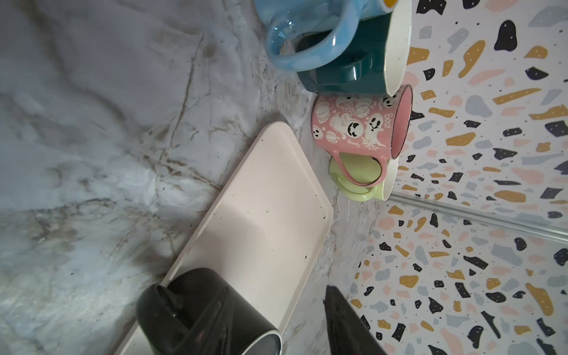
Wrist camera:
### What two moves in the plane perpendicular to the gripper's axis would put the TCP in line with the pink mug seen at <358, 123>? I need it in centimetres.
Move 10.4 cm right and 4.0 cm up.

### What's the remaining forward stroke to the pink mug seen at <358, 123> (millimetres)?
Still 201 mm.

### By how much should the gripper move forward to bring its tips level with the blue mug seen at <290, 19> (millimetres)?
155 mm or so.

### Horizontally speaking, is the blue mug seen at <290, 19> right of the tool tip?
Yes.

